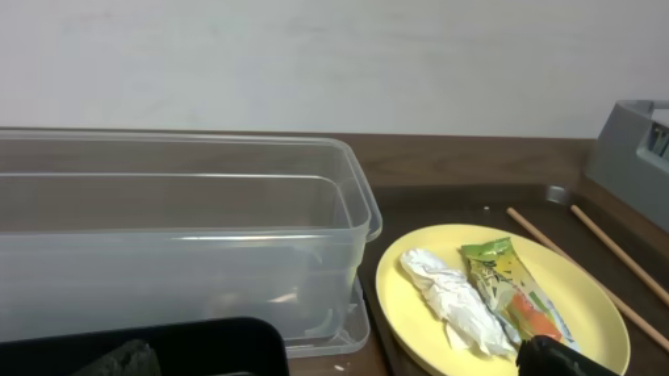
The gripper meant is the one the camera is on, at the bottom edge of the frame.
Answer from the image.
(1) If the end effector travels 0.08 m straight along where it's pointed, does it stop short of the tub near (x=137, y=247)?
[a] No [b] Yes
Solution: b
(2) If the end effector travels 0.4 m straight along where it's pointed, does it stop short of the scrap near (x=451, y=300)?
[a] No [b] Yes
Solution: a
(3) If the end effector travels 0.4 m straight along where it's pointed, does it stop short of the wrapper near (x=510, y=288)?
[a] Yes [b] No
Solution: b
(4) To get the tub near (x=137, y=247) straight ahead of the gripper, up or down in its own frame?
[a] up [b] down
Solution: b
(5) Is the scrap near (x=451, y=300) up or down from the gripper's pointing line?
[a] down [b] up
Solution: a
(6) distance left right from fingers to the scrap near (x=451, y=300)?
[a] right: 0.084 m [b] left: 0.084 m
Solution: a
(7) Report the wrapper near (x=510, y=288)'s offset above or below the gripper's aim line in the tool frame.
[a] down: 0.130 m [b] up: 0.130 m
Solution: a
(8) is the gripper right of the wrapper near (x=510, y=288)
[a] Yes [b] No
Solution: b
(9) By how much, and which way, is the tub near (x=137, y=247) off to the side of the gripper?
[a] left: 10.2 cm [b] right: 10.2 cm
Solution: a
